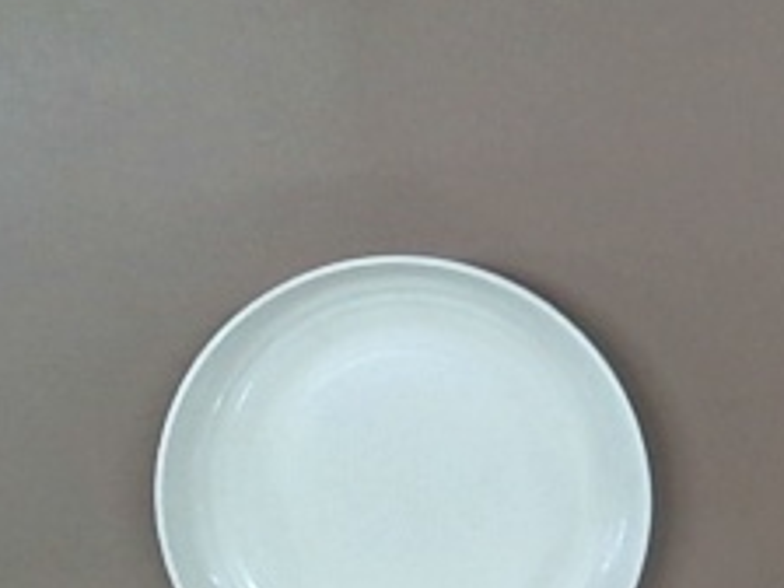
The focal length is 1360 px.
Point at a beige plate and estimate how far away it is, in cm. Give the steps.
Pixel: (404, 502)
Edges: (155, 498), (652, 498)
Size in the image = 652 - 155 = 497 px
True size ≈ 20.0 cm
Depth = focal length * true size / size in the image = 1360 * 20.0 / 497 = 54.7 cm
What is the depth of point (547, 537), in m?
0.563
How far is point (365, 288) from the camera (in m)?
0.540
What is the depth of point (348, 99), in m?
0.541
